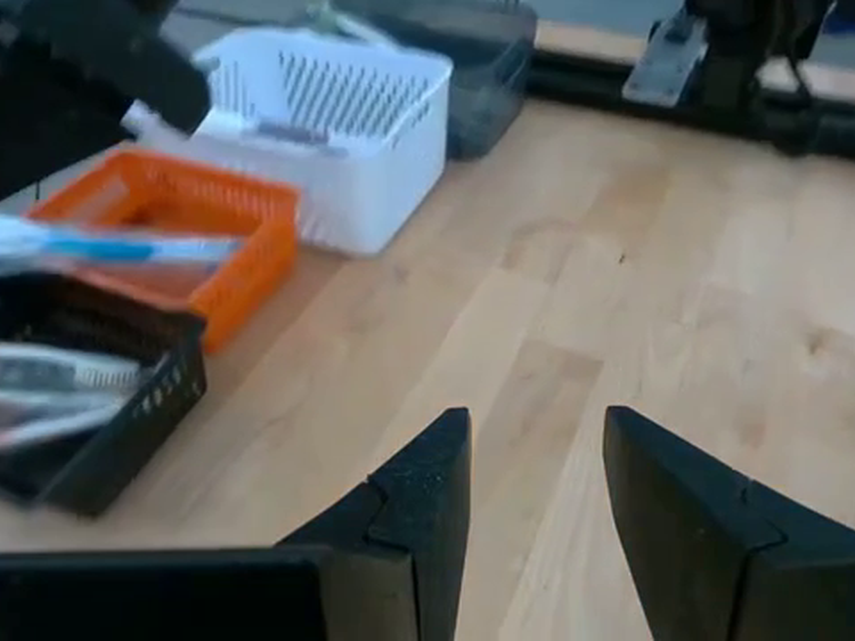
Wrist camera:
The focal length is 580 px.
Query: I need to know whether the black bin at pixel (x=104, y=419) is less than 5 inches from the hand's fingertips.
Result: No
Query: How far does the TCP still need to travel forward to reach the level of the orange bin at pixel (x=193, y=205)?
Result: Approximately 31.4 centimeters.
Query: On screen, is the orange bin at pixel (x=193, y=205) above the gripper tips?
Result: Yes.
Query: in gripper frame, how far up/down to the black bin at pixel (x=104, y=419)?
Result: It's 8.4 centimeters down in the gripper's frame.
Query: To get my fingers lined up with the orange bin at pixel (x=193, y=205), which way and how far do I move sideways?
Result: My estimate is 21.5 centimeters left.
